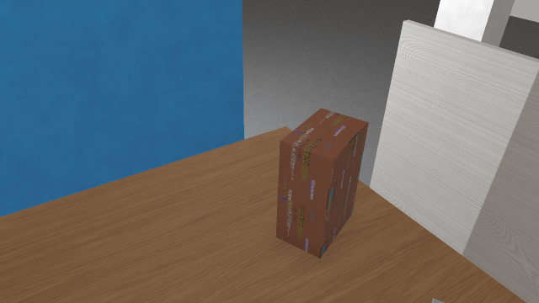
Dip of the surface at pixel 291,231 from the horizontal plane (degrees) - 90 degrees
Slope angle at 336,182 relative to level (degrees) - 90 degrees
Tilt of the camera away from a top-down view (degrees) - 57 degrees
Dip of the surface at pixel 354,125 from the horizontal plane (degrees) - 0 degrees
